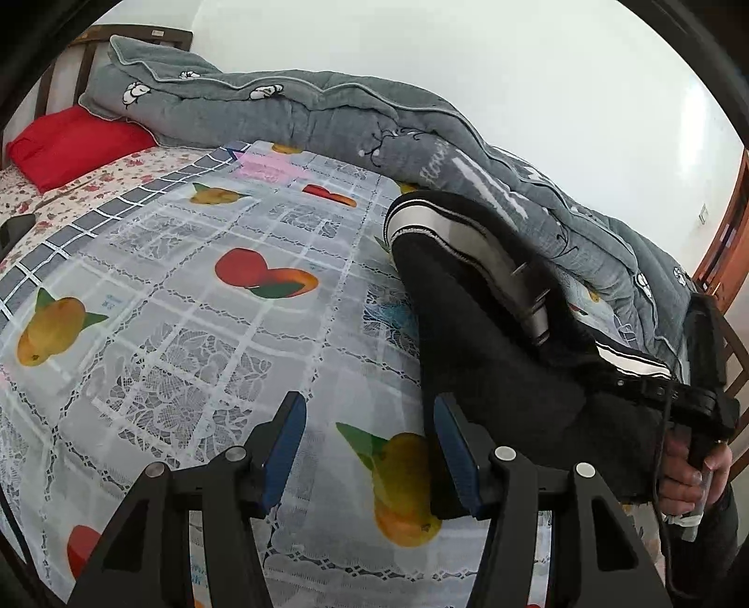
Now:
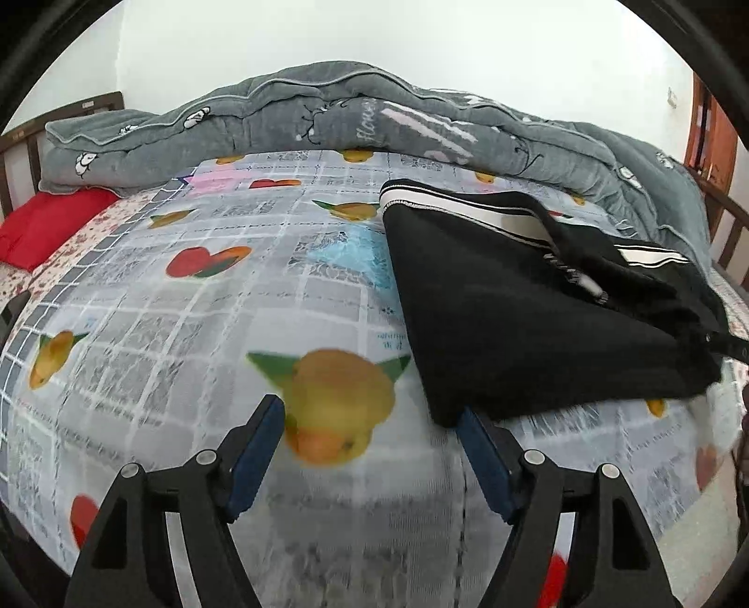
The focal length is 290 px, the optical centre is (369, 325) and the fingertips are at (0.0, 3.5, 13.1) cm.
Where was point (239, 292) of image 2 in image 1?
[314, 337]
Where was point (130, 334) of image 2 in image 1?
[170, 344]
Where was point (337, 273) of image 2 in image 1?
[408, 346]
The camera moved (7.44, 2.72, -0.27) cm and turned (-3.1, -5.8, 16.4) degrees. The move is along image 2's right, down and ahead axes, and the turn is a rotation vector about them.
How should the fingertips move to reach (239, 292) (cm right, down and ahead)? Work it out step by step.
Match in image 1: (314, 337)
Lens distortion: too large to triangulate
Estimated depth: about 18.6 cm
Right of the camera: about -9.1 cm
Down from the camera: about -2.3 cm
Offset = (right, down, depth) - fingertips = (-9.1, -2.3, 18.6) - (0.0, 3.5, 13.1) = (-9.1, -5.8, 5.5) cm
Between the fingers? no
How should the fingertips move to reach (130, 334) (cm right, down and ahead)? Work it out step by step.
Match in image 1: (170, 344)
Lens distortion: too large to triangulate
Estimated depth: about 15.0 cm
Right of the camera: about -16.7 cm
Down from the camera: about 0.6 cm
Offset = (right, down, depth) - fingertips = (-16.7, 0.6, 15.0) - (0.0, 3.5, 13.1) = (-16.7, -2.9, 1.9) cm
Between the fingers? no
